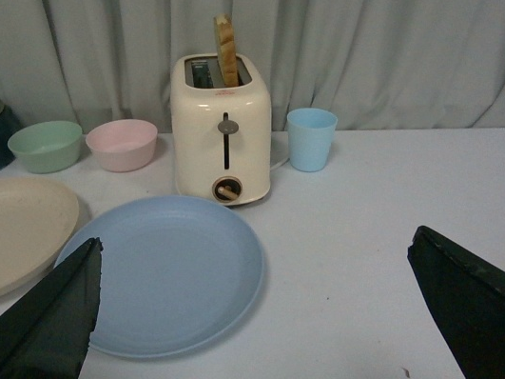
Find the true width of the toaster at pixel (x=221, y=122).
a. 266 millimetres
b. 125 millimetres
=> b. 125 millimetres
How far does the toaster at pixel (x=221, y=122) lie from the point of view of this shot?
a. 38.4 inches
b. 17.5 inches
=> b. 17.5 inches
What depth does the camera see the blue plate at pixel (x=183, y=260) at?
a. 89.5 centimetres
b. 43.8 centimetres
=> b. 43.8 centimetres
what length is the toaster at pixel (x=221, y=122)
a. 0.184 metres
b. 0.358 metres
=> a. 0.184 metres
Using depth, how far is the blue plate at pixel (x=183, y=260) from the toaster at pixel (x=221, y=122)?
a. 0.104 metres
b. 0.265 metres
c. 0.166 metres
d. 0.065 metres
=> c. 0.166 metres
